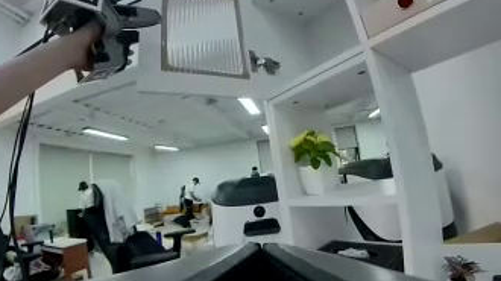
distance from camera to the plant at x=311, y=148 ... 52.3 centimeters
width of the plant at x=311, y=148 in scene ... 9.7 centimeters
